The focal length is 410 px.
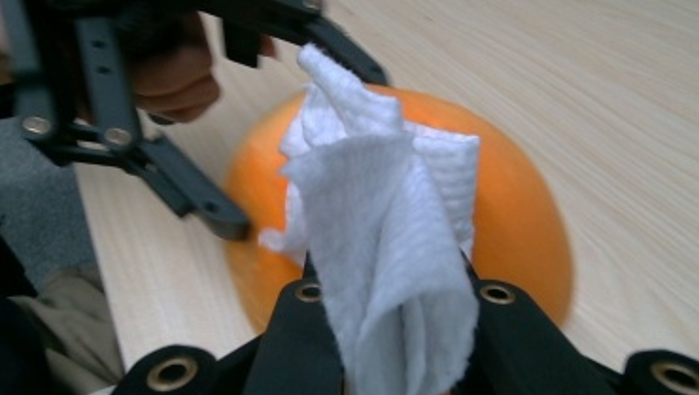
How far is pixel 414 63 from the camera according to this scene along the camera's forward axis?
0.364 metres

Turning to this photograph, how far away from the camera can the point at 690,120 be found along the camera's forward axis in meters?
0.304

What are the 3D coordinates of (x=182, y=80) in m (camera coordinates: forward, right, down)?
(0.190, -0.078, -0.055)

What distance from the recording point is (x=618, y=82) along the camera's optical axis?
33.6cm

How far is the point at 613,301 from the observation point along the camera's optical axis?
220 mm

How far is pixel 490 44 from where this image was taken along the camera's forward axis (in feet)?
1.242

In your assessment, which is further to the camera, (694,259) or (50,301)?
(50,301)

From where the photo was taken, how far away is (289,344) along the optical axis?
0.202 feet

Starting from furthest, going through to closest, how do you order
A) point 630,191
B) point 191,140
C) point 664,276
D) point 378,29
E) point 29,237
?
point 29,237, point 378,29, point 191,140, point 630,191, point 664,276

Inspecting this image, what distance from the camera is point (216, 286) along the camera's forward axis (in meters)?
0.235

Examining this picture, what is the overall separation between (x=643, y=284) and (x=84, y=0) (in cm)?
28.9

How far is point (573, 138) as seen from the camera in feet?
0.977

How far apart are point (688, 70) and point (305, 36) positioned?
13.69 inches

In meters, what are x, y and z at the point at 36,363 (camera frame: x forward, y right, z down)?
(0.268, -0.210, 0.112)

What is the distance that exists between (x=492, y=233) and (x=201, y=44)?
156mm

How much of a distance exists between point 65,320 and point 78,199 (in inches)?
39.47

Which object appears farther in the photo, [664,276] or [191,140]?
[191,140]

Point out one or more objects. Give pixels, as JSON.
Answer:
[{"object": "white wipe", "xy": [384, 244]}]
